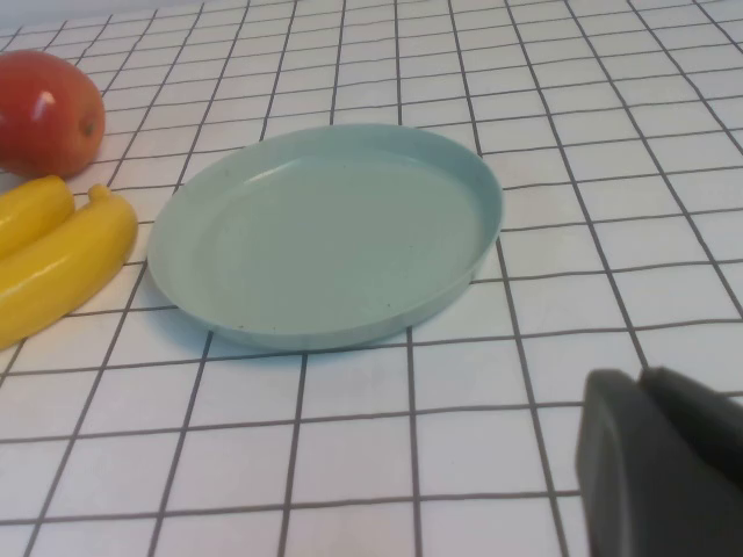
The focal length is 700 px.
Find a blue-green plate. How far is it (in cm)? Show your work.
Pixel: (326, 232)
Edge pixels: (148, 247), (499, 228)
Apparent size = sqrt((499 - 148)**2 + (247 - 228)**2) = 352 px
Physical size ~ 18.6 cm
Distance = focal length * physical size / apparent size = 700 * 18.6 / 352 = 37.0 cm
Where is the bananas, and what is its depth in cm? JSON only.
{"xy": [58, 267], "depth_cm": 35.9}
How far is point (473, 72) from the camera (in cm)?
52.6
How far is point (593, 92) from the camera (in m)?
0.479
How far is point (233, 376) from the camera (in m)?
0.323
